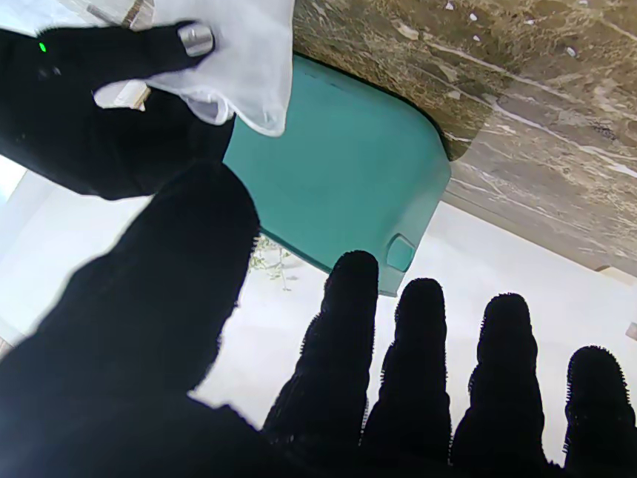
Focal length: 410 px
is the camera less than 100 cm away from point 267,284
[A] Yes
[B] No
A
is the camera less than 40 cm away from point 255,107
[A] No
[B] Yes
B
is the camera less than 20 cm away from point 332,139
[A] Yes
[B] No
B
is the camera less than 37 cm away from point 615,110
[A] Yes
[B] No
A
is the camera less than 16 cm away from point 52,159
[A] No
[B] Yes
A
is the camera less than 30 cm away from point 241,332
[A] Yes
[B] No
B
